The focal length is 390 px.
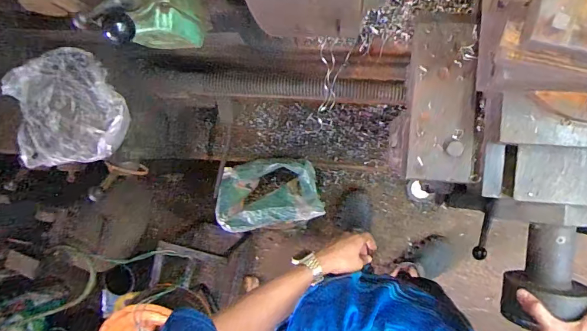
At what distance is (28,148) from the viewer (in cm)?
71.2

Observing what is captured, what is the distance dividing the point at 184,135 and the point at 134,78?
0.253m

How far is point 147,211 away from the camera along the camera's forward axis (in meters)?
1.329

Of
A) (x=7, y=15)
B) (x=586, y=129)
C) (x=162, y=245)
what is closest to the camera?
(x=586, y=129)

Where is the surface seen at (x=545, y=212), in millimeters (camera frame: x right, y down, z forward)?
(345, 64, 528)

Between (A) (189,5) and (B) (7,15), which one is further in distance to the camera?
(B) (7,15)

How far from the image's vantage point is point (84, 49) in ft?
2.371

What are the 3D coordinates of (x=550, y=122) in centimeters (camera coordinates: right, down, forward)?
(31.8, -5.3, 47.9)

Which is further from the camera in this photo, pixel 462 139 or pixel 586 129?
pixel 462 139

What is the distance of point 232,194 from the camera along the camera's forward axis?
3.411 feet

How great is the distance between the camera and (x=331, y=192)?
4.689 feet

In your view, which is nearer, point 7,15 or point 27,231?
point 7,15

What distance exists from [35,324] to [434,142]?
59.69 inches

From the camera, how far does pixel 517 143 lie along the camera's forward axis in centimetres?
49.6

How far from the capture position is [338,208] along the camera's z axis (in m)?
1.439

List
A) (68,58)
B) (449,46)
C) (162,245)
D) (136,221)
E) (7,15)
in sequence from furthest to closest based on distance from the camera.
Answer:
(136,221), (162,245), (68,58), (7,15), (449,46)

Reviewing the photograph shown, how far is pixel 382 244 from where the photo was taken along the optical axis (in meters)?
1.412

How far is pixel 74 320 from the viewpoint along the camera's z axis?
146.5 cm

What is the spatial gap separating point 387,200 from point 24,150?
43.51 inches

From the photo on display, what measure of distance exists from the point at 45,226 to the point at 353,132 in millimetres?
870

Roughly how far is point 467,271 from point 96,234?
1.239m

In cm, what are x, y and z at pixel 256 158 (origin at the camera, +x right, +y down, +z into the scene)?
(-10.5, -2.1, 110.0)

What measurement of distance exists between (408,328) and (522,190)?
250 mm
